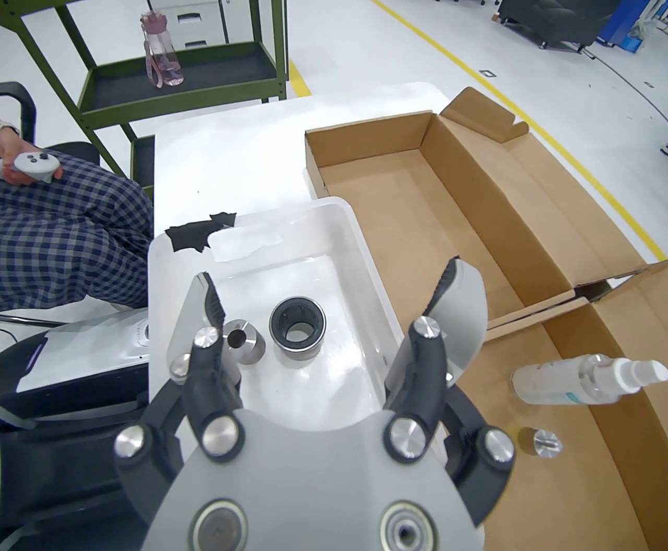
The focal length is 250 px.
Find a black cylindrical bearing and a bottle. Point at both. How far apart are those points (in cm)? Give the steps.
Black cylindrical bearing: pixel (295, 310), depth ≈ 24.3 cm
Bottle: pixel (160, 56), depth ≈ 77.1 cm
Offset across the image ≈ 87.8 cm
Depth offset = 77.1 - 24.3 = 52.8 cm
Straight-line distance = √(offset across the image² + depth offset²) = √(87.8² + 52.8²) = 102.5 cm
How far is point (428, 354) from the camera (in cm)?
7.8
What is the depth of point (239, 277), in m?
0.322
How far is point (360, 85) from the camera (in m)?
1.677
